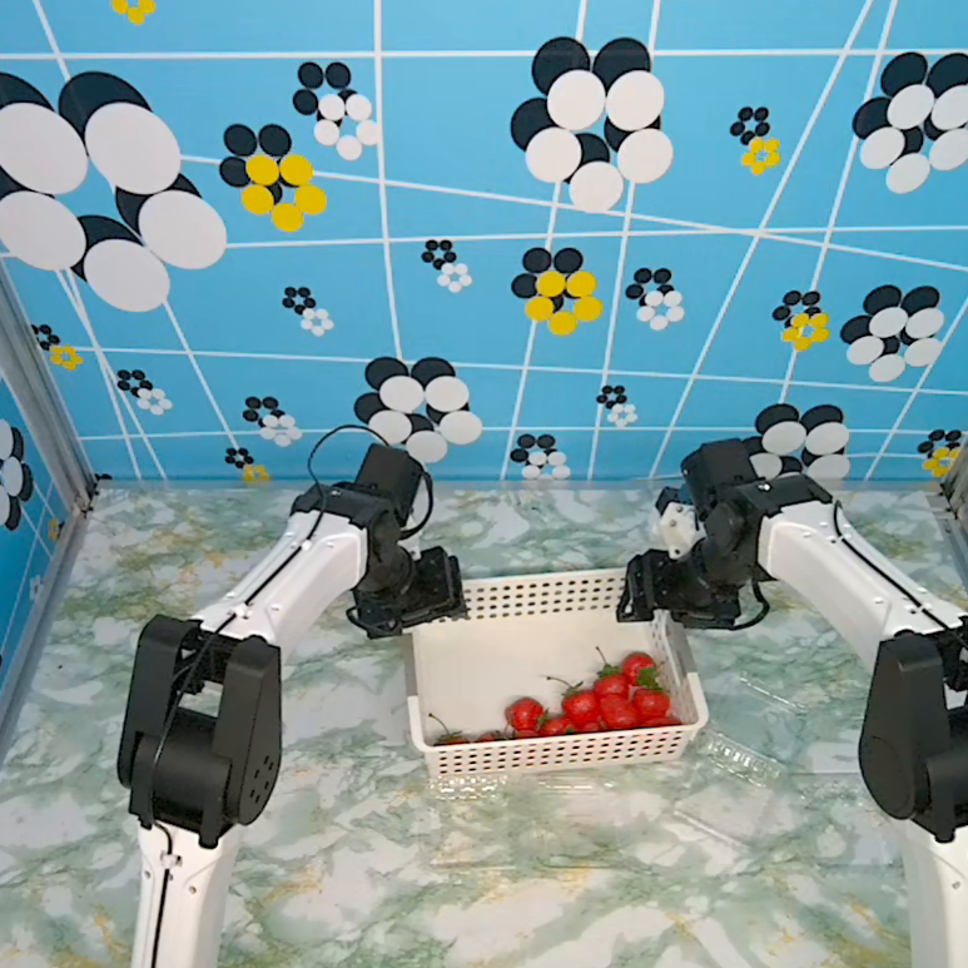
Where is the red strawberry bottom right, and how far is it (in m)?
(650, 708), 0.985 m
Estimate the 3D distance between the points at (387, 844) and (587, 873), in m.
0.200
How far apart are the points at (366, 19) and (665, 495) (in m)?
0.537
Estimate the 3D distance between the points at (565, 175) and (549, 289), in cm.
13.7
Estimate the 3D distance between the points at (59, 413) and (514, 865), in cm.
78.9
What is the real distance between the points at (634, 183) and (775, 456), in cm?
45.1
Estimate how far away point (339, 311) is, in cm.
107.4
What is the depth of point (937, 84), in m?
0.875
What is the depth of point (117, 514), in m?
1.204
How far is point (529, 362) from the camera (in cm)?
112.3
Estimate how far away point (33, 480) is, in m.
1.164
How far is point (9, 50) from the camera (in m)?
0.851
